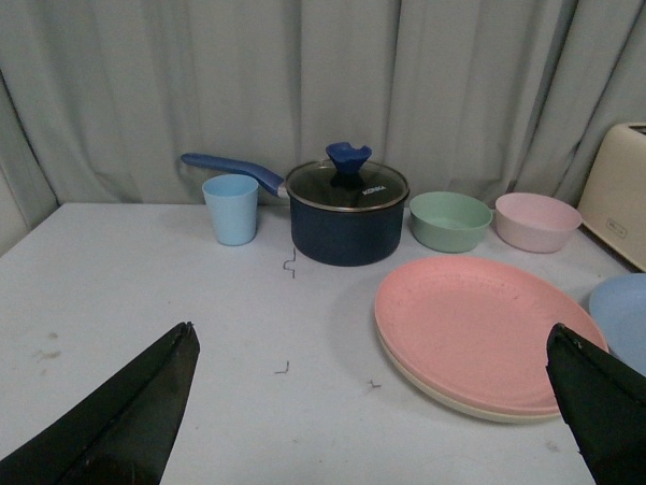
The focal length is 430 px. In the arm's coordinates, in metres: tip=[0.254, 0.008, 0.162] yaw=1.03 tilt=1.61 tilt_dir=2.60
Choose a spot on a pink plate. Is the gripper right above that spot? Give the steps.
Pink plate: pixel (481, 328)
Where the gripper would land: below the picture
Gap right in the picture ≈ 0.170 m
Gap up in the picture ≈ 0.283 m
Picture right, in the arm's axes = (cos(yaw), sin(yaw)) = (cos(1.03), sin(1.03)) = (0.515, 0.857)
Picture up, in the arm's axes = (-sin(yaw), cos(yaw)) = (-0.857, 0.515)
Move = gap right × picture right + gap up × picture up = 0.170 × (0.515, 0.857) + 0.283 × (-0.857, 0.515) = (-0.155, 0.291) m
Goal = tip + move = (0.254, 0.008) + (-0.155, 0.291) = (0.099, 0.299) m
Distance to move = √((-0.155)² + 0.291²) = 0.330 m
Lined up (within 0.02 m)? 0.330 ≥ 0.02, so no
